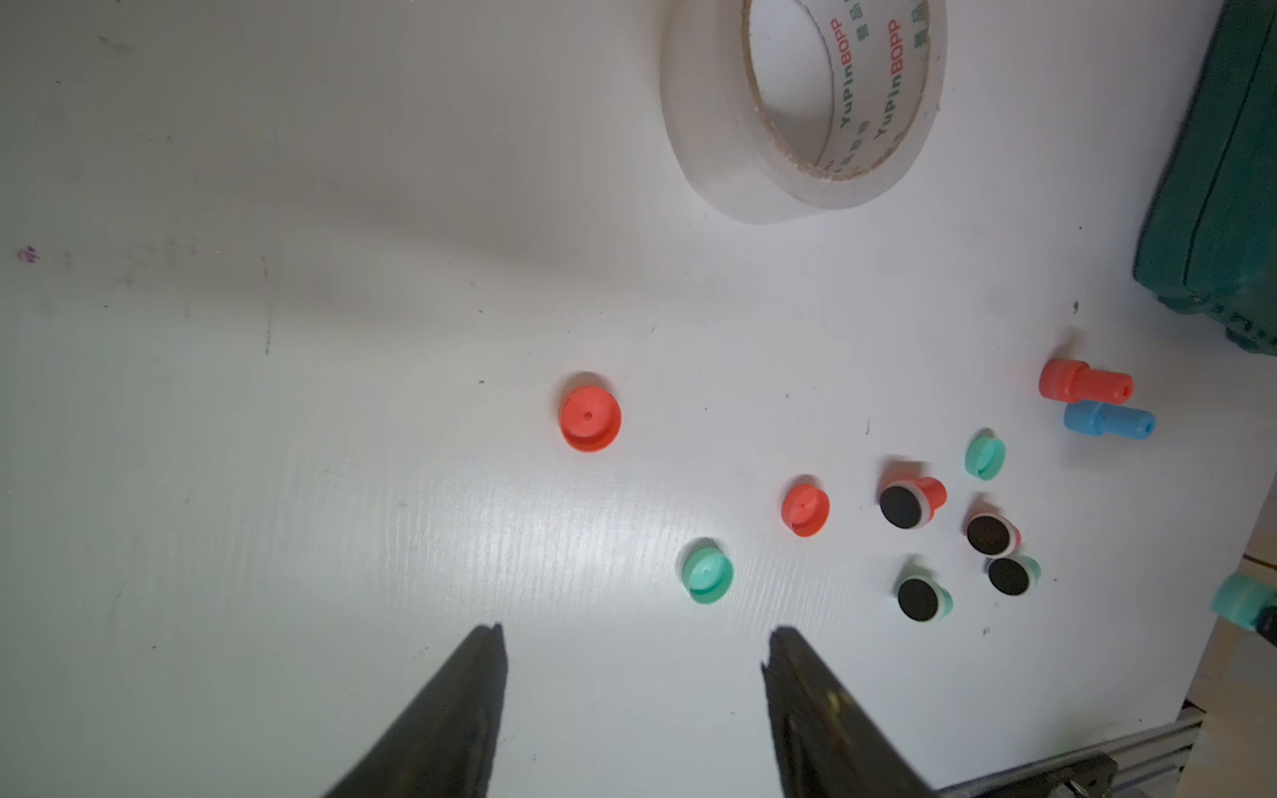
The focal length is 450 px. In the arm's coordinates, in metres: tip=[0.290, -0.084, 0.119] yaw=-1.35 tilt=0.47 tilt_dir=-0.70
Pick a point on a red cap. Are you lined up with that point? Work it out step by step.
Red cap: pixel (592, 411)
Going straight down, the gripper lands at: (544, 478)
Gap right in the picture ≈ 0.021 m
Gap up in the picture ≈ 0.026 m
Picture right, in the arm's axes = (cos(yaw), sin(yaw)) = (cos(-1.35), sin(-1.35)) = (0.219, -0.976)
Picture up, in the arm's axes = (-sin(yaw), cos(yaw)) = (0.976, 0.219)
Move = gap right · picture right + gap up · picture up = 0.021 · (0.219, -0.976) + 0.026 · (0.976, 0.219) = (0.030, -0.015) m
Goal = tip + move = (0.290, -0.084) + (0.030, -0.015) = (0.320, -0.099) m
Distance to move = √(0.030² + (-0.015)²) = 0.034 m
Lined up (within 0.02 m)? 0.034 ≥ 0.02, so no
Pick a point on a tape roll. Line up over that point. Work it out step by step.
Tape roll: pixel (742, 164)
Going straight down, the gripper lands at: (544, 478)
Gap right in the picture ≈ 0.067 m
Gap up in the picture ≈ 0.113 m
Picture right, in the arm's axes = (cos(yaw), sin(yaw)) = (cos(-1.35), sin(-1.35)) = (0.219, -0.976)
Picture up, in the arm's axes = (-sin(yaw), cos(yaw)) = (0.976, 0.219)
Move = gap right · picture right + gap up · picture up = 0.067 · (0.219, -0.976) + 0.113 · (0.976, 0.219) = (0.125, -0.041) m
Goal = tip + move = (0.290, -0.084) + (0.125, -0.041) = (0.415, -0.125) m
Distance to move = √(0.125² + (-0.041)²) = 0.132 m
Already lined up (within 0.02 m)? 0.132 ≥ 0.02, so no
